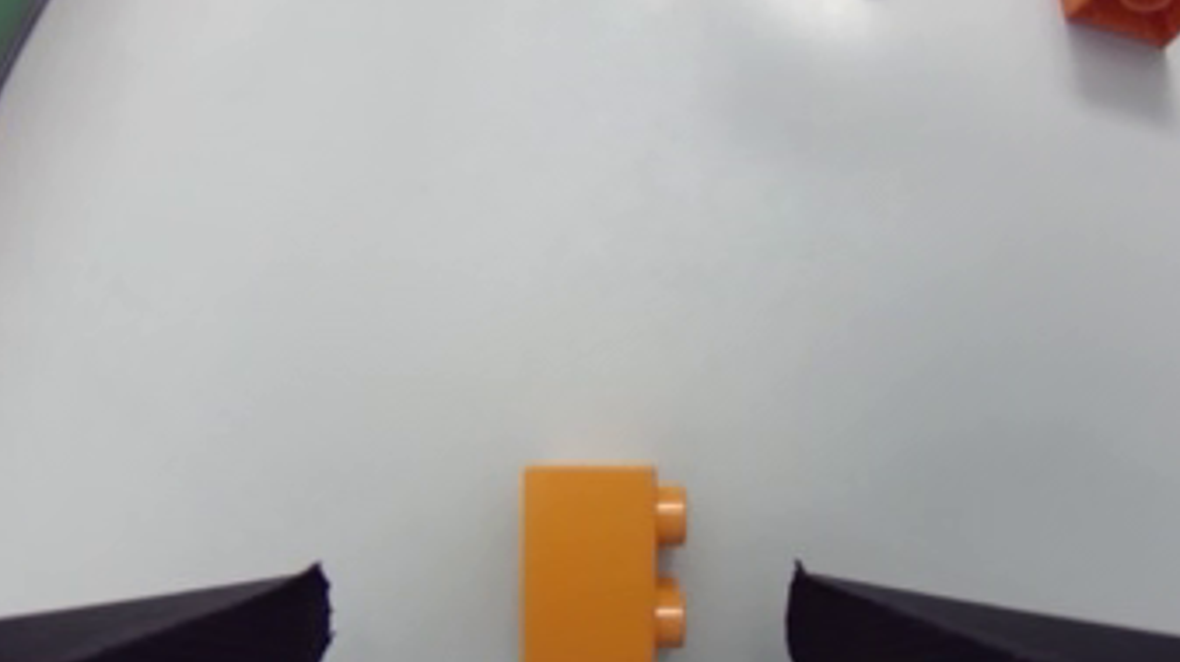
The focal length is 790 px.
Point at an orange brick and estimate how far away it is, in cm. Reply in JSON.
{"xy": [600, 604], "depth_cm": 11.0}
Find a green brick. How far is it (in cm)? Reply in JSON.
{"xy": [1, 5], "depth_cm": 15.5}
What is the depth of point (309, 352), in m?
0.151
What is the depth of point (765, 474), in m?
0.140
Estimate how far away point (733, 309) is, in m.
0.143
